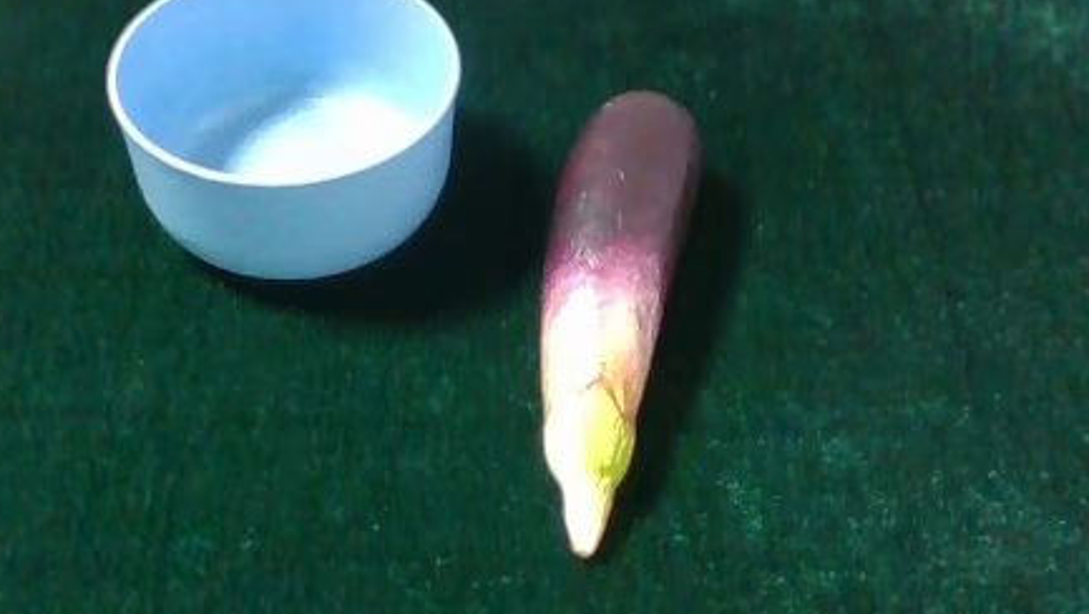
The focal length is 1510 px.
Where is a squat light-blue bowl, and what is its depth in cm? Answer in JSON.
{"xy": [285, 111], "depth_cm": 54.7}
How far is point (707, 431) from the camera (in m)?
0.456
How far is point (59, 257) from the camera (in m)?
0.509
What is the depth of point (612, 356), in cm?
44.0
